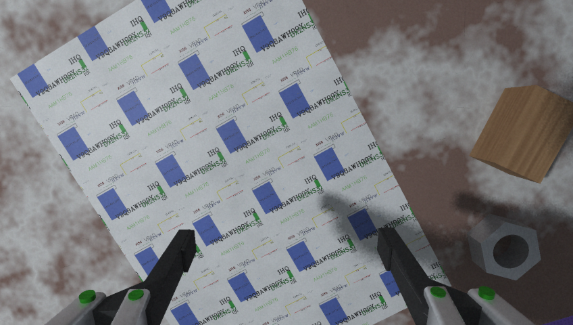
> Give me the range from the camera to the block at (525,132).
223 millimetres
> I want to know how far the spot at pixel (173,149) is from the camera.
261 millimetres
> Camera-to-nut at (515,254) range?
258 millimetres
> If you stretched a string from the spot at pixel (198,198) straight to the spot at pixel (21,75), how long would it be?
155 millimetres
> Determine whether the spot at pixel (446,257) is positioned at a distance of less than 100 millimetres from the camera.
No
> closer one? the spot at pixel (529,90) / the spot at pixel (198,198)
The spot at pixel (529,90)
